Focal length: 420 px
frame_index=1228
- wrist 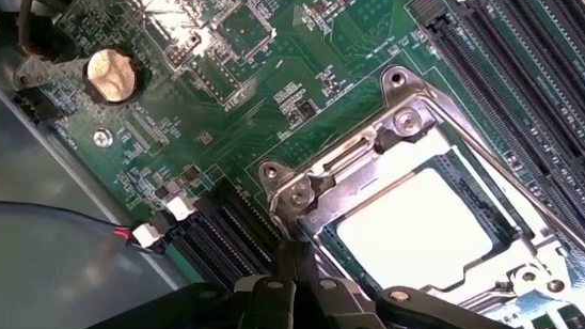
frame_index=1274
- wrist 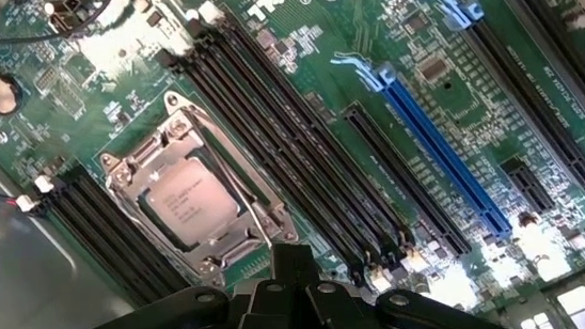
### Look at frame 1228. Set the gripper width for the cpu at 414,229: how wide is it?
Roughly 1.7 inches.

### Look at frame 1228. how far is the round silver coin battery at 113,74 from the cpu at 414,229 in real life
Roughly 4.9 inches.

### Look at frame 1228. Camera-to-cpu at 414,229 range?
5.8 inches from the camera.

